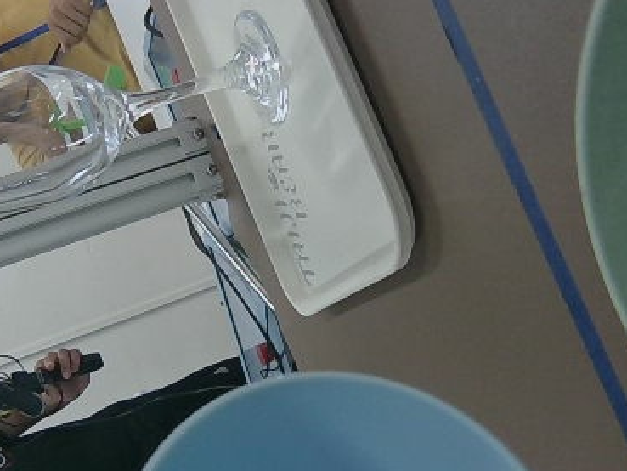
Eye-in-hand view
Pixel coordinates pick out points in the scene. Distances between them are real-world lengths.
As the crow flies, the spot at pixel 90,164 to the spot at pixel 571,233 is 27.5 centimeters.
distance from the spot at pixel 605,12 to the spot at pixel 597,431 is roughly 19.4 centimeters
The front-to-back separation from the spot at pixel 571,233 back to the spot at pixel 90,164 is 17.0 centimeters.
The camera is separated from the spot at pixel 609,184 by 16.8 centimeters.
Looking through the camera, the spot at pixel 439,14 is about 30.2 centimeters away.
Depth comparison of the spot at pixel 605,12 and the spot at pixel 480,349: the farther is the spot at pixel 480,349.
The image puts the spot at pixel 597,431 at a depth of 29.7 centimeters.
